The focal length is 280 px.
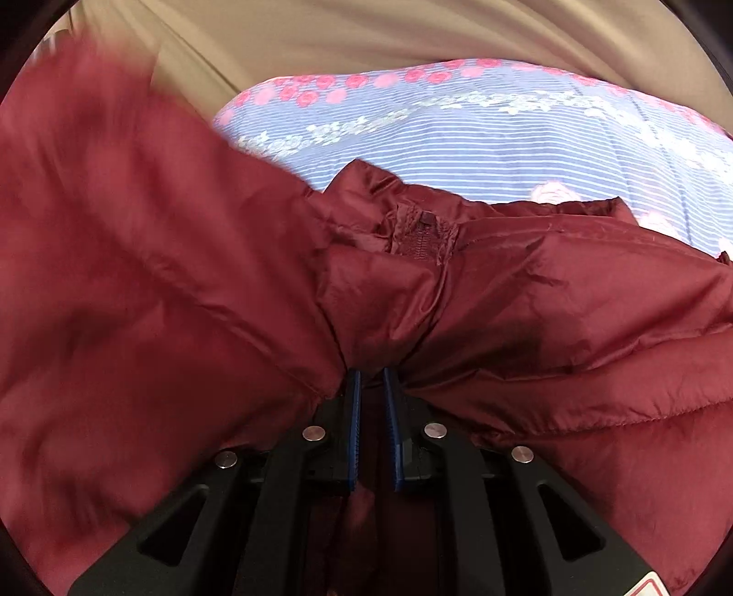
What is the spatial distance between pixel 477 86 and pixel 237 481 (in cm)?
37.7

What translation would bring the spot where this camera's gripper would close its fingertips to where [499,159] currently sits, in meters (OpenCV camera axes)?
(0.098, -0.149, 0.047)

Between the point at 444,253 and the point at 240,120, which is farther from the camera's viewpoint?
the point at 240,120

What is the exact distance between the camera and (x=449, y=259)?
0.426 feet

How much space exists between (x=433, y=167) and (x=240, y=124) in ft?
1.123

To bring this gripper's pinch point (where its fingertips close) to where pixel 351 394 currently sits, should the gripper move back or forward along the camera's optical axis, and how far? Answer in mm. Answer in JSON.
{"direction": "back", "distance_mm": 33}

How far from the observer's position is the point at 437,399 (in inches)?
4.42

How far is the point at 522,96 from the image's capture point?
0.197 m

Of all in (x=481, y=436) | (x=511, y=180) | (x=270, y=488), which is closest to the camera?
(x=270, y=488)

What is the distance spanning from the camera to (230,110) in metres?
0.360

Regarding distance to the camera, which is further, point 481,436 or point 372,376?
point 372,376

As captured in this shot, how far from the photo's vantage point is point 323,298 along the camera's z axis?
130 mm

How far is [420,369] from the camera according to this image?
12.4 centimetres

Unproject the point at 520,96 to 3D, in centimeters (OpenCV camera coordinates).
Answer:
(15.7, -21.9, 19.8)

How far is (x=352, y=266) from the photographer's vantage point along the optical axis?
129 mm

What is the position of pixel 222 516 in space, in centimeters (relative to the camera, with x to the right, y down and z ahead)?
(-3.2, 4.5, 4.3)

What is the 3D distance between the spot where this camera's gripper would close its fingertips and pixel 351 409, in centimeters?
4.1

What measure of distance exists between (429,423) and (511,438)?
0.044 meters

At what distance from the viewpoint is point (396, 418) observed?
8.3cm

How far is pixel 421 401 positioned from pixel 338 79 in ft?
1.473

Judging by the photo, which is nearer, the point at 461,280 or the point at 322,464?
the point at 322,464

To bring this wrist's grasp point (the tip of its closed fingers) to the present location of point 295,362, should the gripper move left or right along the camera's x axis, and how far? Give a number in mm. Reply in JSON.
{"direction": "left", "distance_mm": 32}

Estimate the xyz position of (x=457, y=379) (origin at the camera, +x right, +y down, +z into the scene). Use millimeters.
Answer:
(39, 31, 116)

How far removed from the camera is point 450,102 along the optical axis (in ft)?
0.757

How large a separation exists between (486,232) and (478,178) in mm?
82

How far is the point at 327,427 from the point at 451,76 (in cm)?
39.3

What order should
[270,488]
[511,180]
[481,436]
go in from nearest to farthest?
[270,488] < [481,436] < [511,180]
